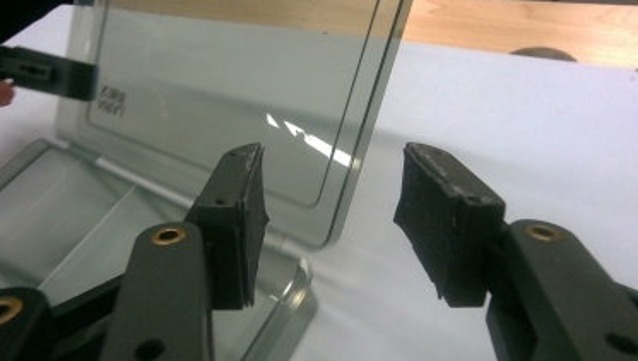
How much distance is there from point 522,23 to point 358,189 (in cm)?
20.9

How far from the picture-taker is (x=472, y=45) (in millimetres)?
292

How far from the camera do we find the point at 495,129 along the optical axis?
210 millimetres

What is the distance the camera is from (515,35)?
0.288 meters

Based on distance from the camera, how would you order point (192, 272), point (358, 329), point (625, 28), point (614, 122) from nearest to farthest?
point (192, 272) → point (358, 329) → point (614, 122) → point (625, 28)

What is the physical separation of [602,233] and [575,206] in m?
0.016

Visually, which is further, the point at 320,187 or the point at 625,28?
the point at 625,28

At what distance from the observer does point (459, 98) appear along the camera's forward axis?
231 millimetres

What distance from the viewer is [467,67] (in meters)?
0.247

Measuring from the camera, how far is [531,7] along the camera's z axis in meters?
0.304

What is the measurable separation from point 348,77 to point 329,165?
0.079m

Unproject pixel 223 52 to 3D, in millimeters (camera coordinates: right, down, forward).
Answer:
(-82, -109, 314)

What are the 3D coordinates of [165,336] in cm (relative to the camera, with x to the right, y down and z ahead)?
(-2.1, 2.2, 5.0)

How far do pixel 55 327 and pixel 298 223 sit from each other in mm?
139

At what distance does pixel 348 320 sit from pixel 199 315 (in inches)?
4.73

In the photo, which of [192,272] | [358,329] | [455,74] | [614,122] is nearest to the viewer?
[192,272]

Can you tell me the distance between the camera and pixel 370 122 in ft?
0.760

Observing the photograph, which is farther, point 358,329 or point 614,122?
point 614,122

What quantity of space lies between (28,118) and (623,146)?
0.428m

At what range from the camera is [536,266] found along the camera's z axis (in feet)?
0.203

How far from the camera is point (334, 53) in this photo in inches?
11.09

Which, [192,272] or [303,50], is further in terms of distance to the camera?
[303,50]

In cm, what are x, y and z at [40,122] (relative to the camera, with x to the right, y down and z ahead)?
(-24.0, -5.0, 31.1)
